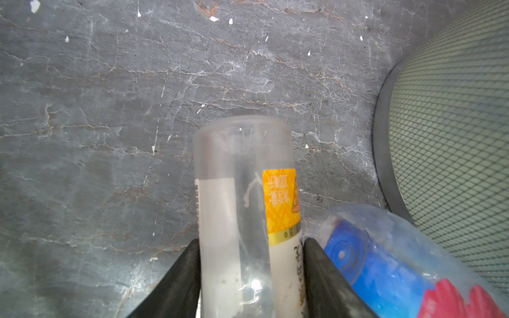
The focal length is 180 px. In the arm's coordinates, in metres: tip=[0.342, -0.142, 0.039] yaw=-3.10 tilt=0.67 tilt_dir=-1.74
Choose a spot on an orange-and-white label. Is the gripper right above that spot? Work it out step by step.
Orange-and-white label: pixel (281, 204)
Spot straight below the gripper: (254, 253)
Offset right in the picture ≈ 0.008 m
Offset up in the picture ≈ 0.026 m
Picture right, in the arm's axes = (cos(yaw), sin(yaw)) = (cos(-3.10), sin(-3.10)) = (-0.999, -0.042)
Picture up, in the arm's axes = (-sin(yaw), cos(yaw)) = (0.042, -0.999)
Move = offset right × picture right + offset up × picture up = 0.008 × (-0.999, -0.042) + 0.026 × (0.042, -0.999) = (-0.007, -0.026) m
Goal = tip + move = (0.342, -0.142) + (-0.007, -0.026) = (0.335, -0.168) m
Distance to move = √((-0.007)² + (-0.026)²) = 0.027 m
Lined up (within 0.02 m)? 0.027 ≥ 0.02, so no
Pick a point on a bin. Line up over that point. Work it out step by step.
Bin: pixel (454, 124)
Spot straight below the gripper: (254, 253)
Offset right in the picture ≈ 0.113 m
Offset up in the picture ≈ 0.064 m
Picture right, in the arm's axes = (cos(yaw), sin(yaw)) = (cos(-3.10), sin(-3.10)) = (-0.999, -0.042)
Picture up, in the arm's axes = (-sin(yaw), cos(yaw)) = (0.042, -0.999)
Move = offset right × picture right + offset up × picture up = 0.113 × (-0.999, -0.042) + 0.064 × (0.042, -0.999) = (-0.110, -0.069) m
Goal = tip + move = (0.342, -0.142) + (-0.110, -0.069) = (0.232, -0.211) m
Distance to move = √((-0.110)² + (-0.069)²) = 0.130 m
Lined up before moving (within 0.02 m)? 0.130 ≥ 0.02, so no
